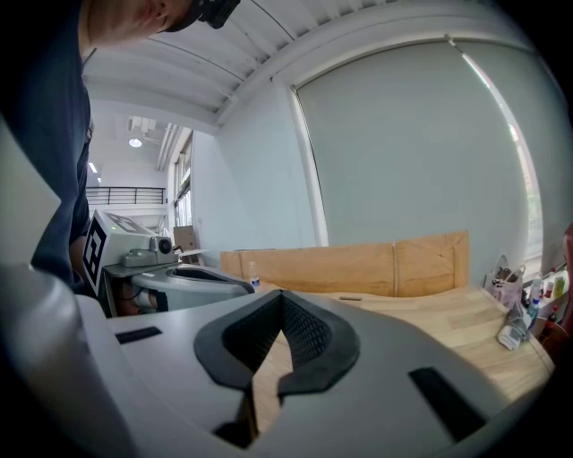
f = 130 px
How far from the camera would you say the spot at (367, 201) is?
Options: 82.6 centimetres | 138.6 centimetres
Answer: 82.6 centimetres
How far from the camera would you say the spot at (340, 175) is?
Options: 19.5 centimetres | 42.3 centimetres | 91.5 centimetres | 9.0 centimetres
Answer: 91.5 centimetres
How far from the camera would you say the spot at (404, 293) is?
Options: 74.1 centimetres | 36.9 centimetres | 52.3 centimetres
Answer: 52.3 centimetres
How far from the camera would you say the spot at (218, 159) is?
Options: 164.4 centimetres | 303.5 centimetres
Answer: 164.4 centimetres
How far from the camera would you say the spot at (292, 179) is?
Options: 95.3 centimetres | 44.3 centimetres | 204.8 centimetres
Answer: 95.3 centimetres
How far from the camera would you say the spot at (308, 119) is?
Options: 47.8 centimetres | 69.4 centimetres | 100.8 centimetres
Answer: 100.8 centimetres
